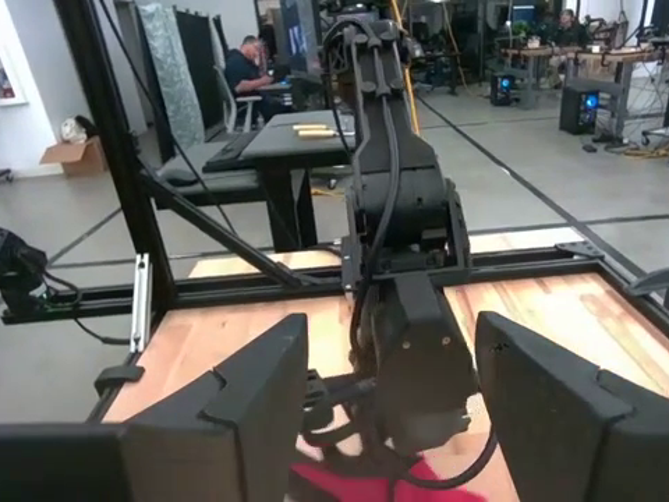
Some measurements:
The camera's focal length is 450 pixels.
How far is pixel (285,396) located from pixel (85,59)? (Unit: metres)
Roughly 0.664 metres.

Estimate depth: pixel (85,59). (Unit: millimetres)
It's roughly 596 millimetres from the lens.

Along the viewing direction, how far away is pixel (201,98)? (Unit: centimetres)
Estimated at 508.2 centimetres.

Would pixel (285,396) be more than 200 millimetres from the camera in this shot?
nope

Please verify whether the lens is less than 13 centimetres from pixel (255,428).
yep

